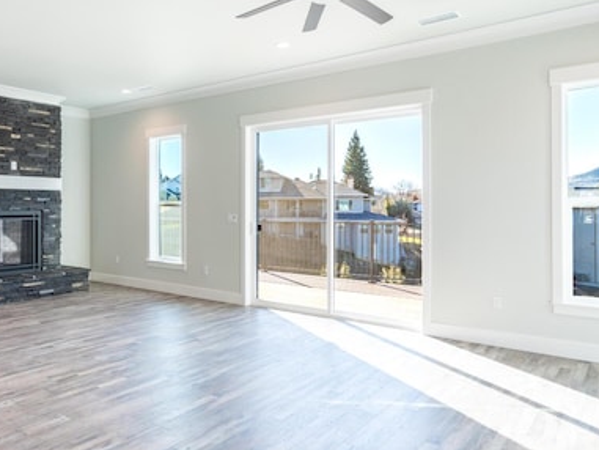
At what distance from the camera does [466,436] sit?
2.93 meters

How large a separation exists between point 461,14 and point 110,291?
5.70 meters

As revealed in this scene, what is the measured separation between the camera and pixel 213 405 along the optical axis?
3.22m

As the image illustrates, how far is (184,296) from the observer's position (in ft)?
22.9

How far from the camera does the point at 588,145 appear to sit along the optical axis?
14.7 feet

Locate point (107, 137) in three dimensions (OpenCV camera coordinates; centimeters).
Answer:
(-310, -141, 797)

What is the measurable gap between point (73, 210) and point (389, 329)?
5456 millimetres

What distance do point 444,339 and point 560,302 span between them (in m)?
1.05

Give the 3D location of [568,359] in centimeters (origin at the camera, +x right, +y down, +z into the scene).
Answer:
(221, 111, 446)

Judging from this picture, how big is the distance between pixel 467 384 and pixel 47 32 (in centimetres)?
458

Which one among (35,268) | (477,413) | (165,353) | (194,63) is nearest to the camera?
(477,413)

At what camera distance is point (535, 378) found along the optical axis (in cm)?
395

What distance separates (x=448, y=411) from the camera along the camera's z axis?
3.28 m

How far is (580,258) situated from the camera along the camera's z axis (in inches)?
179

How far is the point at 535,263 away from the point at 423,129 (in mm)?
1601

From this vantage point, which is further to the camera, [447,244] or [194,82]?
[194,82]

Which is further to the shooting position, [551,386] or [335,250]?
[335,250]

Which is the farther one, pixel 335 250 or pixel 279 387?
pixel 335 250

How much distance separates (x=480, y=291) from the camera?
4.89 metres

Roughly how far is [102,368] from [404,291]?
310 centimetres

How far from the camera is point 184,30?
14.8 feet

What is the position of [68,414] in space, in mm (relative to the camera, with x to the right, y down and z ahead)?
(-1414, 1157, 3009)

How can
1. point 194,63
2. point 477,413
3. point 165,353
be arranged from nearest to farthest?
point 477,413 → point 165,353 → point 194,63
